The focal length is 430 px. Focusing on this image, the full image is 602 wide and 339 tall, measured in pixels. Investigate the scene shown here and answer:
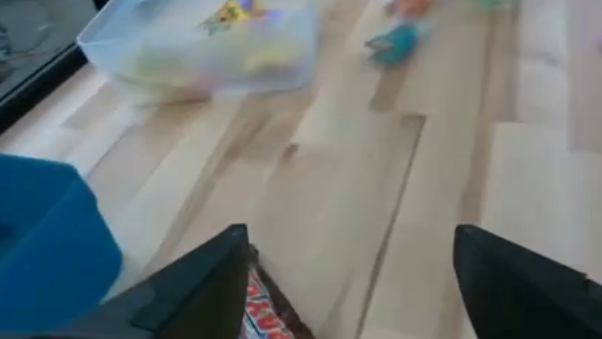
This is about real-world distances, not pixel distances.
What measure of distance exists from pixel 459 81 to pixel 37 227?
0.278 metres

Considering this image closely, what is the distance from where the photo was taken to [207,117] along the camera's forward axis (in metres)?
0.345

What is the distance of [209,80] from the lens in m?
0.350

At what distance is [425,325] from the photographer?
19.5 cm

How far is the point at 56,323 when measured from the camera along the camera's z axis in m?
0.215

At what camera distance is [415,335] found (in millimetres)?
193

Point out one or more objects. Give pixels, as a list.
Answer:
- clear tray (283, 44)

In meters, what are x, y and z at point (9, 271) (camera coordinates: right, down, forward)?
(-0.123, 0.043, 0.184)

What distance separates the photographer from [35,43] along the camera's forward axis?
2795 mm

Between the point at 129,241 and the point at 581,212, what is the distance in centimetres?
25.9

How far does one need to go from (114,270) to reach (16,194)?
80 mm

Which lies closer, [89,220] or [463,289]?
[463,289]

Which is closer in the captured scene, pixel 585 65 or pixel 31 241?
pixel 31 241

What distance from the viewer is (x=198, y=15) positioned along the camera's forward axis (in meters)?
0.431

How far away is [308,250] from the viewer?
23.7cm

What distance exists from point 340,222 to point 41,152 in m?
0.265

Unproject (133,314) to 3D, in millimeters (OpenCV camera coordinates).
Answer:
(-24, 21, 63)

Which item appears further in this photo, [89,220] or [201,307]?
[89,220]
